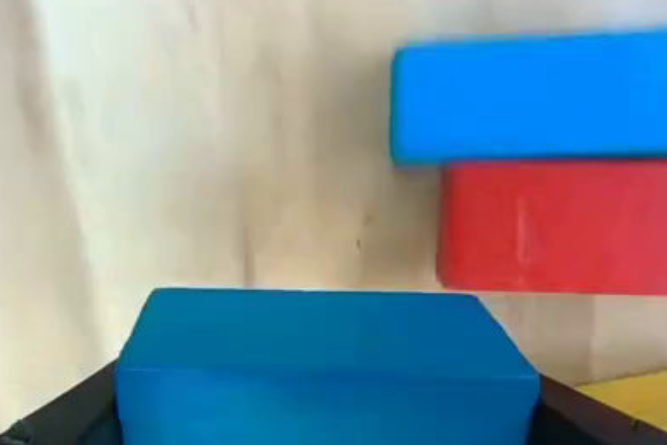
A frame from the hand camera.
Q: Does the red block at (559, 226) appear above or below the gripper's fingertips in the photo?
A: In the photo, the red block at (559, 226) is above the gripper's fingertips.
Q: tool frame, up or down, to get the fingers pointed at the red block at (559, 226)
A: In the gripper frame, pointing straight at the red block at (559, 226) requires the gripper to move up.
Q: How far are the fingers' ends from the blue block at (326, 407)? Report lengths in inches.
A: The straight-line distance between the gripper tips and the blue block at (326, 407) is 1.0 inches.
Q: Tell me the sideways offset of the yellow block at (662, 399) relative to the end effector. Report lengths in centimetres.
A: Lining my fingers up with the yellow block at (662, 399) takes a sideways move of 9.0 centimetres to the right.
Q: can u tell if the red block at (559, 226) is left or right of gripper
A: The lateral correction needed for the red block at (559, 226) is to the right.
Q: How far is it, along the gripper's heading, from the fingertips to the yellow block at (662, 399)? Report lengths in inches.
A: Ignoring sideways offset, the yellow block at (662, 399) is ahead of the fingertips along the gripper's axis by 1.0 inches.
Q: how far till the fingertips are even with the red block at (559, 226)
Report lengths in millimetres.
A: Only counting the approach direction, the red block at (559, 226) is forward of the fingertip plane by 32 millimetres.
